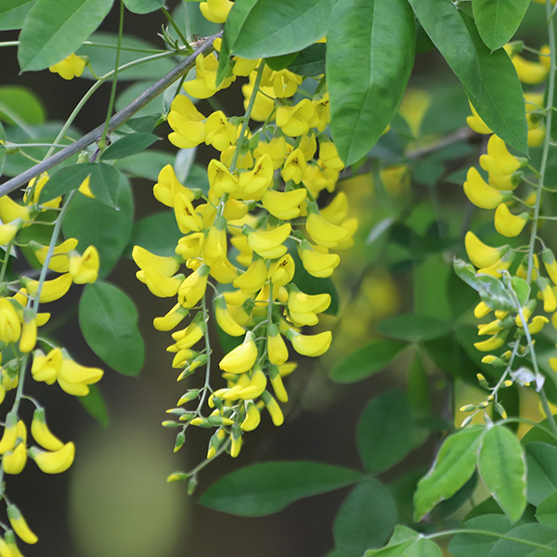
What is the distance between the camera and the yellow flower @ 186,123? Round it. 35 centimeters
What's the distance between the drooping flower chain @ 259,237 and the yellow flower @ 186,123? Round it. 5 centimeters
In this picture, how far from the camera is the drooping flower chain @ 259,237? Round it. 36 centimeters
